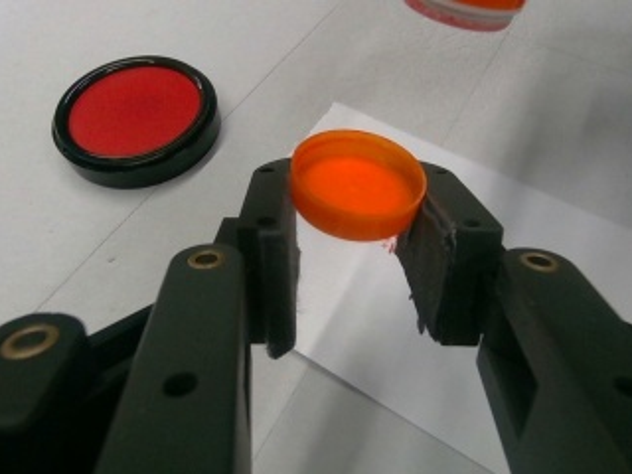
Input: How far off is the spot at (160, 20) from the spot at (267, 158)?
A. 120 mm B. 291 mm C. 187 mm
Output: A
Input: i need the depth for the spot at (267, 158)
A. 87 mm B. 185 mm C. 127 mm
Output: B
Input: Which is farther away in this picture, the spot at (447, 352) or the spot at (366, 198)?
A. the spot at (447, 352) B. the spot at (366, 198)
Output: A
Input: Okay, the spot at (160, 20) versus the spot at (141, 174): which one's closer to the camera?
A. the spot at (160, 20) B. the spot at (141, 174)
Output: B
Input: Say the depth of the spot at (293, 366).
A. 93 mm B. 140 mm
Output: B
